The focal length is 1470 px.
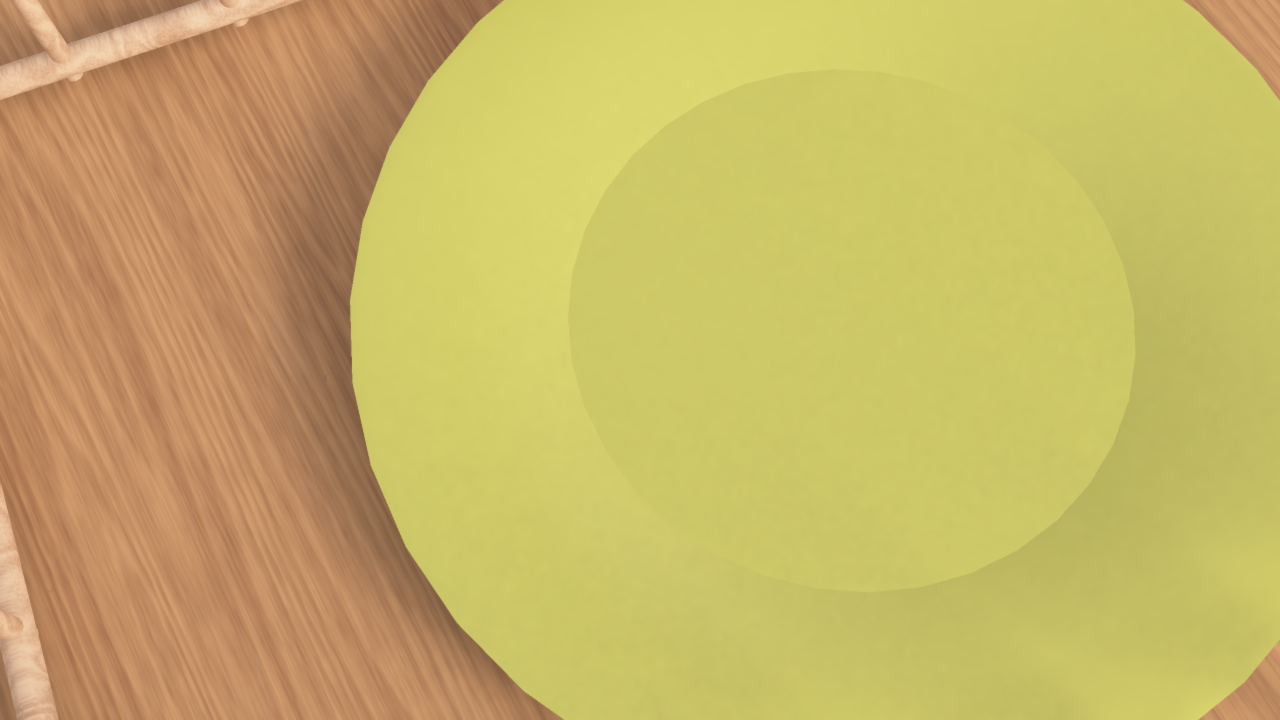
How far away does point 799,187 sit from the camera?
14.61 inches

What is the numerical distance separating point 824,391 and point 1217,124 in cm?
12.0

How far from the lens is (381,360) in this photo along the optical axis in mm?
344

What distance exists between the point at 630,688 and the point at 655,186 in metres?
0.127

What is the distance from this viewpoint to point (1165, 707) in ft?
1.027

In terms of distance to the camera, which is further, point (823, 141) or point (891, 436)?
point (823, 141)

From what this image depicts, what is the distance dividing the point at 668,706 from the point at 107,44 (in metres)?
0.223

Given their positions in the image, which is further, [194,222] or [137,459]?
[194,222]

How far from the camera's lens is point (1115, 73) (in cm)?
37.4

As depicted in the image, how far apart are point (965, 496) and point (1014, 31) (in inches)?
4.89

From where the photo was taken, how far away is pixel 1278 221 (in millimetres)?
356

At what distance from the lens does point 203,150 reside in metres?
0.381

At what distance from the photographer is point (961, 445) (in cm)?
34.6

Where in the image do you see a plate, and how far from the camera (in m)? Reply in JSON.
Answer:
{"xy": [836, 356], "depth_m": 0.355}

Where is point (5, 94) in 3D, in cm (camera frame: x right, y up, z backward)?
(-16.4, 6.9, -38.2)

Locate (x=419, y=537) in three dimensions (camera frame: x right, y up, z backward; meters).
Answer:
(-0.049, -0.040, -0.328)

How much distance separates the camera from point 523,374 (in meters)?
0.349
